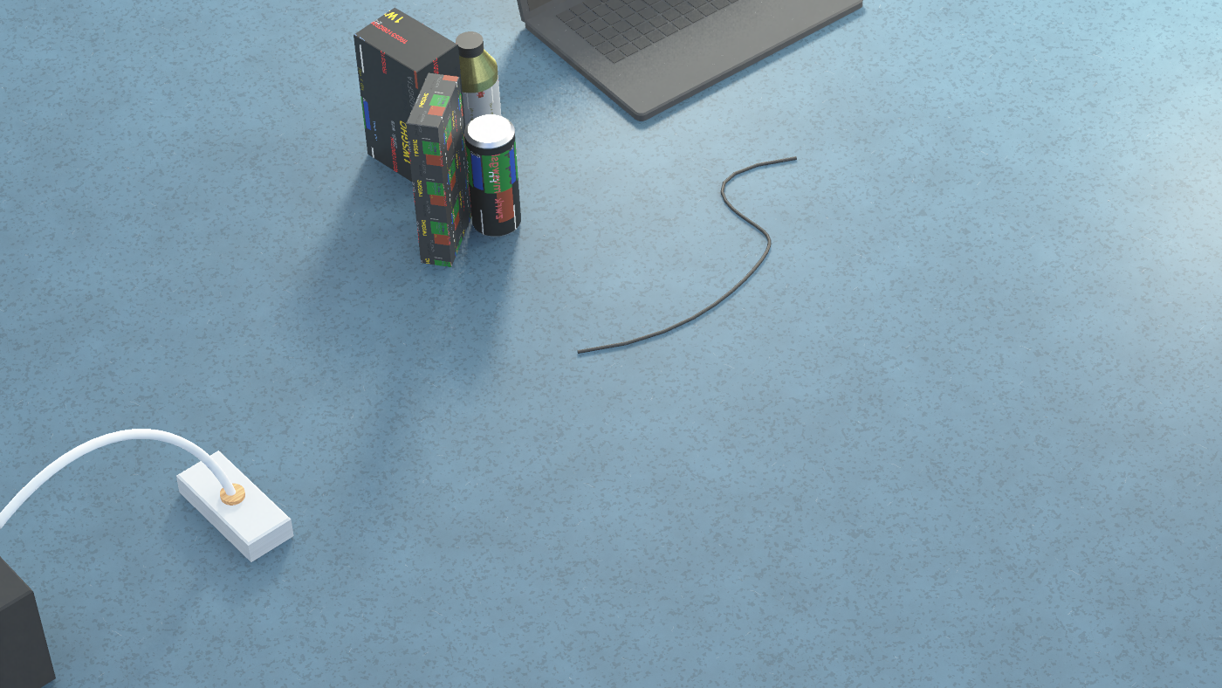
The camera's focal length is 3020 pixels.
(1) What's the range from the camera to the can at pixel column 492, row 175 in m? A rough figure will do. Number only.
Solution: 3.2
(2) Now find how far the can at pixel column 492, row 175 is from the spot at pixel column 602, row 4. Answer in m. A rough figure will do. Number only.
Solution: 0.4
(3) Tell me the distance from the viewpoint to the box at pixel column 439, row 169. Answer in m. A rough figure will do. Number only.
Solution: 3.1
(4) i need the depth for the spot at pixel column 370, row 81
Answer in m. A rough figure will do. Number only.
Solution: 3.2
